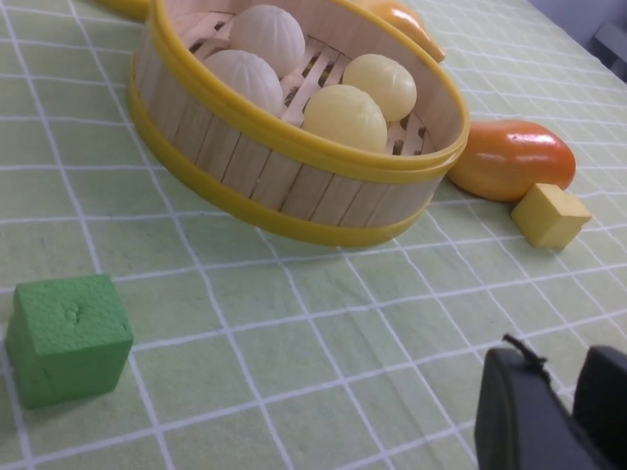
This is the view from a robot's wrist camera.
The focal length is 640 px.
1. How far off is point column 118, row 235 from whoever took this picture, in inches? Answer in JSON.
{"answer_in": 12.5}
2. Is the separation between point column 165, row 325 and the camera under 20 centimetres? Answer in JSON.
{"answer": false}
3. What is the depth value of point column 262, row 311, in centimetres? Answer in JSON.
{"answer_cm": 32.0}
